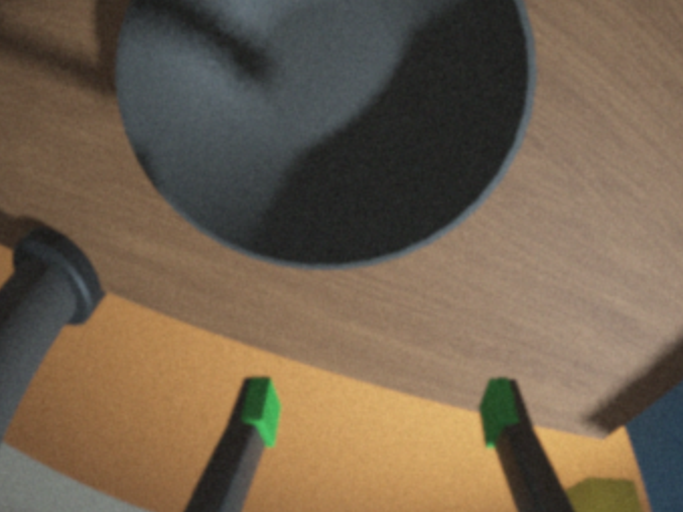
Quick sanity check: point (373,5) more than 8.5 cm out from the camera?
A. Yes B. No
A.

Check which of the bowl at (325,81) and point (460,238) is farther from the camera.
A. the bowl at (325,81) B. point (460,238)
B.

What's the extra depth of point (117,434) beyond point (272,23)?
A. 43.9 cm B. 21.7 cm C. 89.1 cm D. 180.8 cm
D.

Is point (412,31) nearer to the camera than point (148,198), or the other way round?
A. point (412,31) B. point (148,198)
A.

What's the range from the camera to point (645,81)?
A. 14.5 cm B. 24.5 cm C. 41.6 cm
A.

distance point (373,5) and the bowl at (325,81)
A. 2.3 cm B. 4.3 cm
B.

